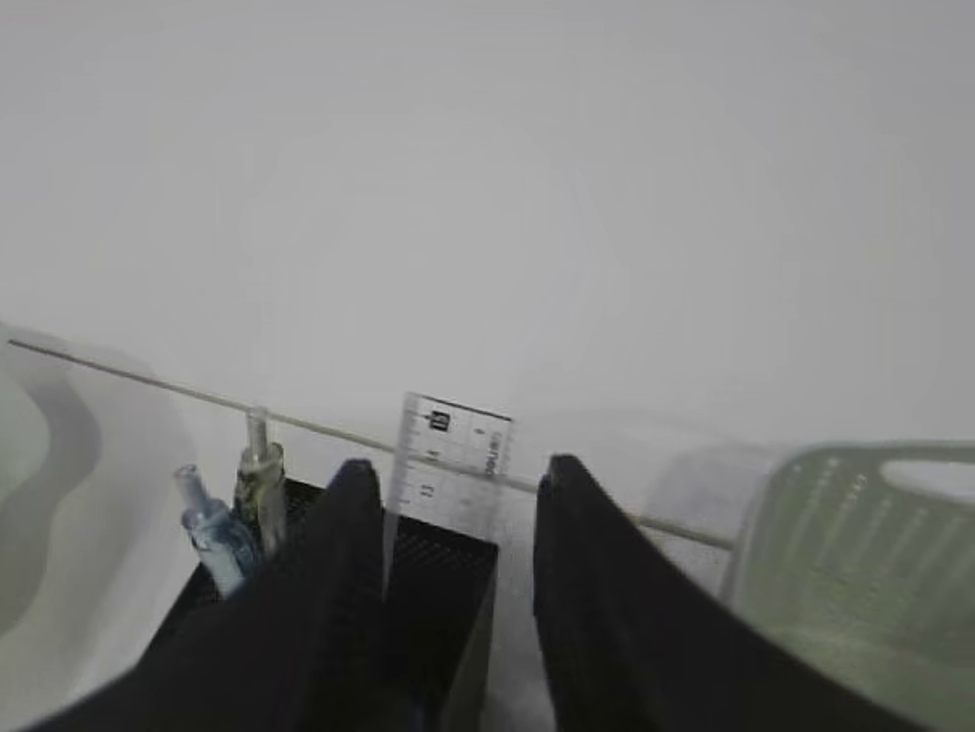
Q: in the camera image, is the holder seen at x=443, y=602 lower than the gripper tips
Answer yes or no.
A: Yes.
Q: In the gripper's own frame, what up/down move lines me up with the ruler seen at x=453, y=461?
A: Move 43 mm down.
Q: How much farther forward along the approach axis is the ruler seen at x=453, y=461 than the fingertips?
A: That'd be 67 mm.
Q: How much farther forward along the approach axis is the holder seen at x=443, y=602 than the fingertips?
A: That'd be 51 mm.
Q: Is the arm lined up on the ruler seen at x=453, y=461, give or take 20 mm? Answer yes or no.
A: no
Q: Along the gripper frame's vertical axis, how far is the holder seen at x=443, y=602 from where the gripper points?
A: You need 74 mm down.
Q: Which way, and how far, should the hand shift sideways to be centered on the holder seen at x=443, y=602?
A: About 2 mm to the left, I think.
